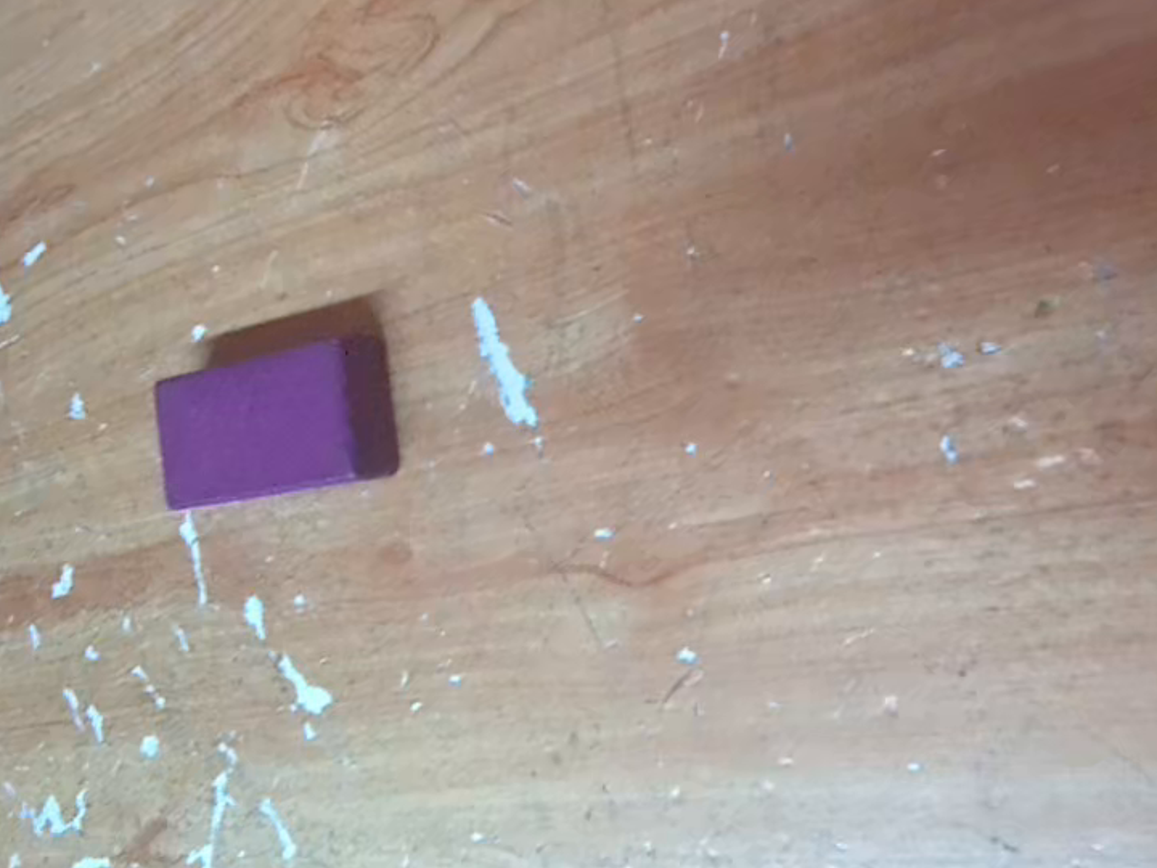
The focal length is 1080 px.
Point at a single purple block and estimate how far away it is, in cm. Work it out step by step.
Position in the image: (272, 431)
Edge pixels: (263, 356), (286, 492)
Size in pixels = √((286 − 263)² + (492 − 356)²) = 138 px
Real size ≈ 2.8 cm
Depth = focal length × real size / size in pixels = 1080 × 2.8 / 138 = 21.9 cm
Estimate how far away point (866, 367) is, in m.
0.19
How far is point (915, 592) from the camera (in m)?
0.18
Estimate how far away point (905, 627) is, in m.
0.18
